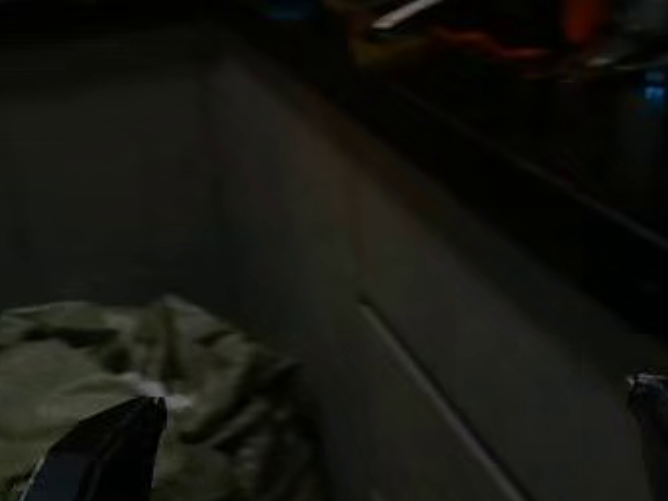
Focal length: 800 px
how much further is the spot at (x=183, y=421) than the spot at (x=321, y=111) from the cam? About 16.2 centimetres
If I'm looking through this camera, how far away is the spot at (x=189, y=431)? About 92.1 centimetres
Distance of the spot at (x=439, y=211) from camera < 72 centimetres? Yes
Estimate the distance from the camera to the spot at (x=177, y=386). About 98.8 centimetres
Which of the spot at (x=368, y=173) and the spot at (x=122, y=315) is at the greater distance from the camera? The spot at (x=122, y=315)
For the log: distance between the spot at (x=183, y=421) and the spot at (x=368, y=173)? About 41.9 centimetres
